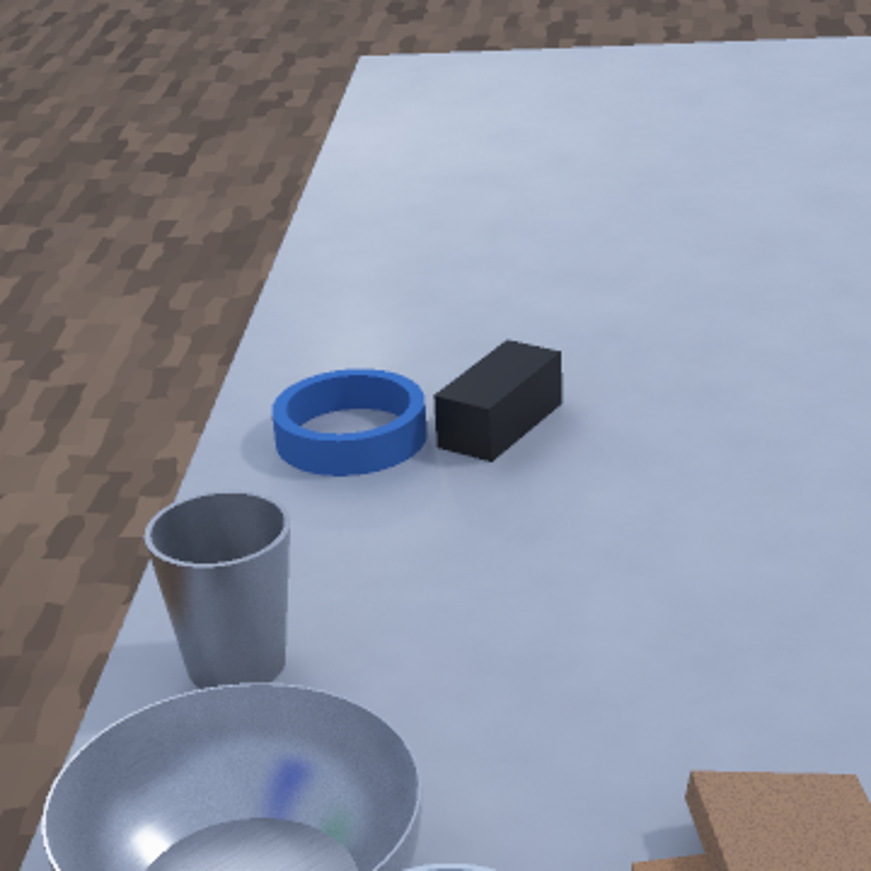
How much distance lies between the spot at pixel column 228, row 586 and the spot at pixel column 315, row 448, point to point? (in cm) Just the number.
23.2
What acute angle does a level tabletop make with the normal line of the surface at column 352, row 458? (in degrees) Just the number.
0
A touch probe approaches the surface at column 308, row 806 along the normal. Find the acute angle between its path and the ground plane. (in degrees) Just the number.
52
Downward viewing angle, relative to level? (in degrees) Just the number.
29
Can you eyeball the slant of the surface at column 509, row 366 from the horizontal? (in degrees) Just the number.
0
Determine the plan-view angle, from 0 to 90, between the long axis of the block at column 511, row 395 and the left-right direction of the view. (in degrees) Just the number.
57
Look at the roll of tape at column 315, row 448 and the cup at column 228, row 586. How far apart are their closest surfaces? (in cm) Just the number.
16.3
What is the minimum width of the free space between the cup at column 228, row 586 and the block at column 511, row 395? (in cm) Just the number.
20.5
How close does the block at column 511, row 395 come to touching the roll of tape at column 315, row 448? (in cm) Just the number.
0.9
